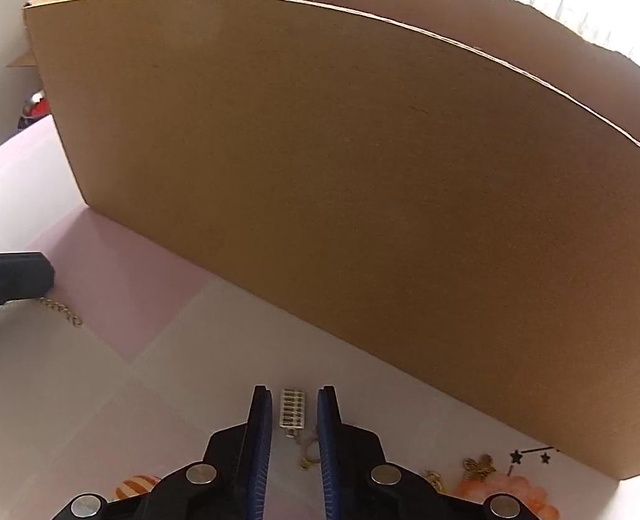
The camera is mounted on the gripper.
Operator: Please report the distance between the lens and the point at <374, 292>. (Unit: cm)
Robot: 13.0
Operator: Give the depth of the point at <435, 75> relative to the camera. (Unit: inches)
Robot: 2.8
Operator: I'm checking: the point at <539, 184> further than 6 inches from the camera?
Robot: no
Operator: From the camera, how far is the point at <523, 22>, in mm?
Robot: 224
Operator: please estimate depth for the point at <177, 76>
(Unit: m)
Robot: 0.103
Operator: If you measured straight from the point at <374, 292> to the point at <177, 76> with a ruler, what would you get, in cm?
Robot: 9.6
